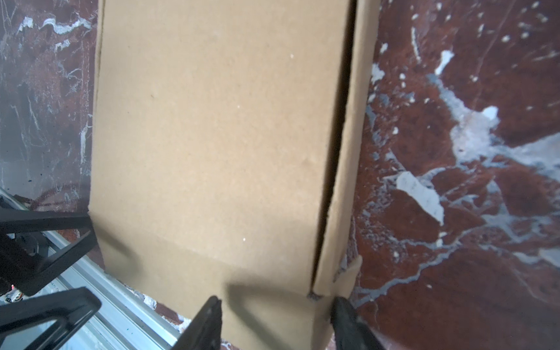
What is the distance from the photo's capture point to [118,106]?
0.391 ft

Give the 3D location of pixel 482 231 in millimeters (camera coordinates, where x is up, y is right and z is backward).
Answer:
(-24, 90, -100)

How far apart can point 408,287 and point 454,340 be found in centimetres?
2.7

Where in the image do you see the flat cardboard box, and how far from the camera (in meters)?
[212,120], 0.095 meters

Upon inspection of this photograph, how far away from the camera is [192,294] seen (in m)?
0.10

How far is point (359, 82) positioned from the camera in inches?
2.97

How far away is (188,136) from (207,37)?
0.133 ft

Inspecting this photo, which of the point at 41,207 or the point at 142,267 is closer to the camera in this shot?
the point at 142,267

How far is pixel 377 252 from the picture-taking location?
117mm

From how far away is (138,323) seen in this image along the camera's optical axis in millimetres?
201

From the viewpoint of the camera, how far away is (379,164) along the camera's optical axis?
11.7cm

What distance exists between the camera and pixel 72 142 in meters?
0.25

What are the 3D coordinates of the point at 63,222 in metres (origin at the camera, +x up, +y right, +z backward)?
(-0.030, -0.146, -0.144)

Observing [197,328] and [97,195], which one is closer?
[197,328]

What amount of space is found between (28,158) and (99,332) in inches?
9.88

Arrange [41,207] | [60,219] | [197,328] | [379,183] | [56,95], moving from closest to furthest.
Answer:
[197,328] → [379,183] → [60,219] → [56,95] → [41,207]

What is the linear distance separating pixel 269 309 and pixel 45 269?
176 millimetres

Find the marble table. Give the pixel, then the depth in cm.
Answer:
[493,69], 9.8 cm

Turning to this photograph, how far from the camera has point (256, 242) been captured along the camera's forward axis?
86mm
